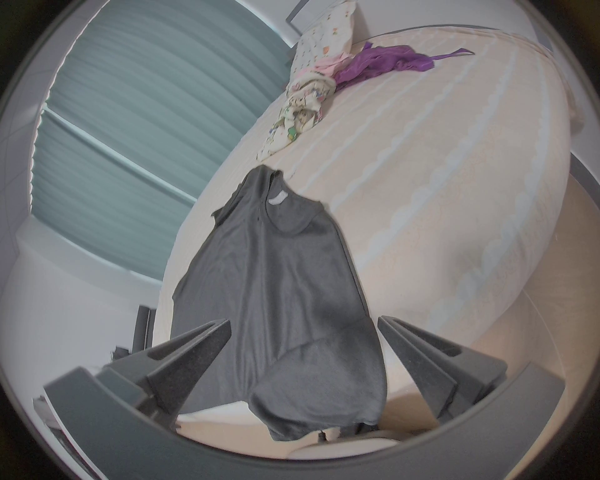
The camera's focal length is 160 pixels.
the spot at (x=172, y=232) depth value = 166.2 cm
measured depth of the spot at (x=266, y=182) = 32.2 cm
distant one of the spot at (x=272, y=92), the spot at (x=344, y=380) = the spot at (x=272, y=92)
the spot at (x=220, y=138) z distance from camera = 127.5 cm
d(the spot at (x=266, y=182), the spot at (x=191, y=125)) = 149.0 cm
